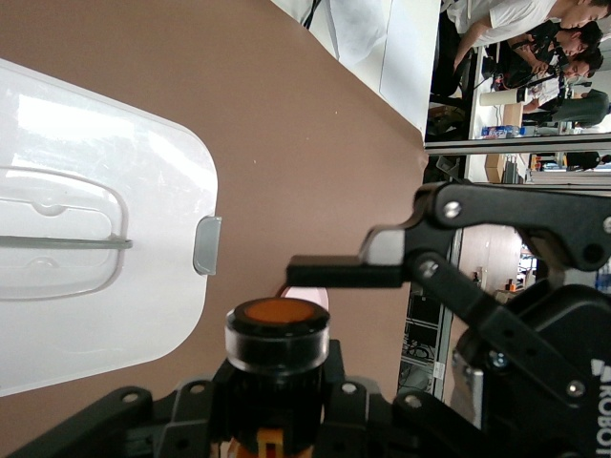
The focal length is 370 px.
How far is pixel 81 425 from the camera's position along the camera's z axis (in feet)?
0.323

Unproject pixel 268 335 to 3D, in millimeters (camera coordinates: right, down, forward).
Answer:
(-12, 31, 112)

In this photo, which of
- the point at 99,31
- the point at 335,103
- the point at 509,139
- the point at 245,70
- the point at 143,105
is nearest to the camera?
the point at 99,31

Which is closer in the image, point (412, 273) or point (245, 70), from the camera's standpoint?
point (412, 273)

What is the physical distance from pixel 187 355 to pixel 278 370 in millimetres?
526

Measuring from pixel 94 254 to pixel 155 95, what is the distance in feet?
0.919

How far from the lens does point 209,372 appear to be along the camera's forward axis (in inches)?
24.41

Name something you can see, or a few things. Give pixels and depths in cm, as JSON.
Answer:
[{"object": "orange switch", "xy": [277, 328], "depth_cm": 11.7}]

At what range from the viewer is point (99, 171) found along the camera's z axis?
0.305 m

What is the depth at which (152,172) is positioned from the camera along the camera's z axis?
0.341 meters

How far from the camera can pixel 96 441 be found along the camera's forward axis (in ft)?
0.304

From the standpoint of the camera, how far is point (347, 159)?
90.6 cm

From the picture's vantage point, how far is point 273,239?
0.718m

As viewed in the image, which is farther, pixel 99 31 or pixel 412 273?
pixel 99 31

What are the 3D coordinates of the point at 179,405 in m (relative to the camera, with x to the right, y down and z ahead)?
(-0.037, 0.050, 0.106)

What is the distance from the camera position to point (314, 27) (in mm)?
761

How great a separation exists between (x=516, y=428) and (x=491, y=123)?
2.310 meters

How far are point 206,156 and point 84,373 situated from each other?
23.1cm
